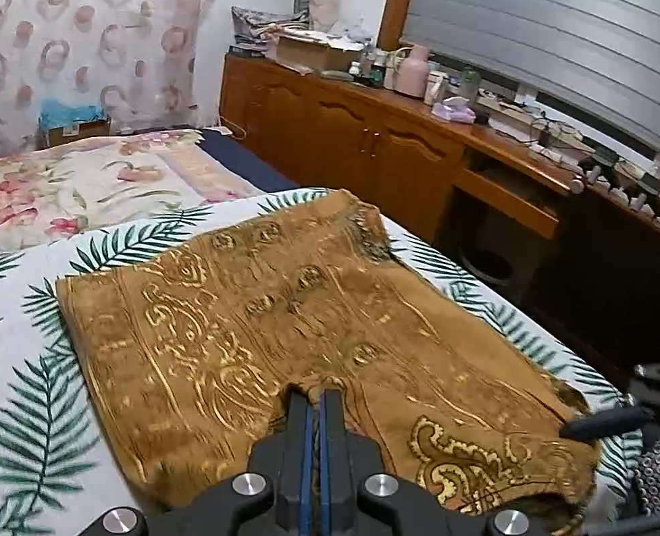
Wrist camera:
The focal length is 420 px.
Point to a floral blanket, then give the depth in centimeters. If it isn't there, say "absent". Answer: (21,198), 87 centimeters
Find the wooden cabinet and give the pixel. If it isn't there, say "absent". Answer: (360,138)
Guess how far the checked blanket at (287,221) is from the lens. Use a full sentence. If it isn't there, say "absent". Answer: absent
